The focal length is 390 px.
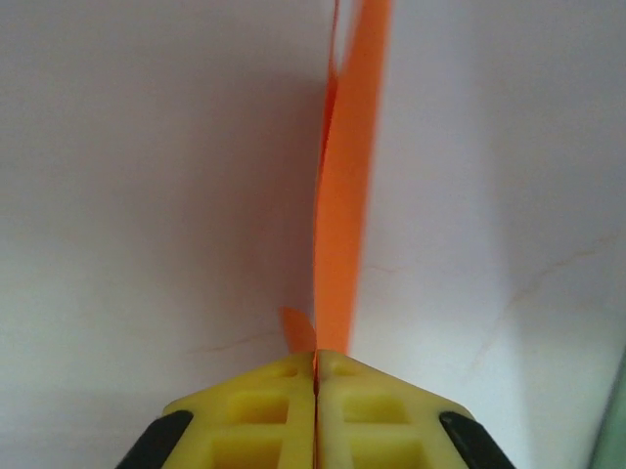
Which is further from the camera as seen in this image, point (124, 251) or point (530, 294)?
point (530, 294)

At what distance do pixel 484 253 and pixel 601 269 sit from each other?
0.424ft

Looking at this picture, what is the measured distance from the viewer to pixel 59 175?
0.424ft

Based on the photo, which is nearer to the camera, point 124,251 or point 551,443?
point 124,251

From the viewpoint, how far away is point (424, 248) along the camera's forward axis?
0.670 ft

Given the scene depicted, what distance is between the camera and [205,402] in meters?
0.068

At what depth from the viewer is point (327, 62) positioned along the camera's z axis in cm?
17.3

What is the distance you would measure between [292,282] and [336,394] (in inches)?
4.01

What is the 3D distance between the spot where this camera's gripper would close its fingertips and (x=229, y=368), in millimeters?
78

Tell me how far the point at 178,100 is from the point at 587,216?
0.922ft

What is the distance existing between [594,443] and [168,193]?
0.355 metres

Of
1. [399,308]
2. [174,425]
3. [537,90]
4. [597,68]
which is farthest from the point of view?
[597,68]

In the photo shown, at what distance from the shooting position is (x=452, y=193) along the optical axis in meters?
0.211

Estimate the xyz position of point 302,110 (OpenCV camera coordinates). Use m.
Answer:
(-0.004, -0.054, 0.168)

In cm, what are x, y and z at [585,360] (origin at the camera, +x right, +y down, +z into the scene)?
(20.3, 9.3, 28.2)

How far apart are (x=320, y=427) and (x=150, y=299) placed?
0.105 meters

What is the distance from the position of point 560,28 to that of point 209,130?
241mm

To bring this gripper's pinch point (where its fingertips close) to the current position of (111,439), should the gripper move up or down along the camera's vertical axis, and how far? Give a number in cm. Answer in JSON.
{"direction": "down", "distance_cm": 4.2}

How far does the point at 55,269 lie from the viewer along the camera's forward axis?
5.13 inches

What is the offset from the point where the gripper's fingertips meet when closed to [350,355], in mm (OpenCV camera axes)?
(18, 25, 93)

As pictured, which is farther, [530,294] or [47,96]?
[530,294]

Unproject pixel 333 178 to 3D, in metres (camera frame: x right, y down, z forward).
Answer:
(0.010, -0.026, 0.178)

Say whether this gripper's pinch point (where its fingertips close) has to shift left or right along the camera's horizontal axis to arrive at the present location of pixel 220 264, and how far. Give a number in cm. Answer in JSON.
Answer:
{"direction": "left", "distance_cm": 3.8}

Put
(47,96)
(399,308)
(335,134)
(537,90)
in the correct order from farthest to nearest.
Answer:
(537,90) > (399,308) > (335,134) > (47,96)

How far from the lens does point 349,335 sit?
0.186 metres

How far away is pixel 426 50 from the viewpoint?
0.197m

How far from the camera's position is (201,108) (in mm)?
149
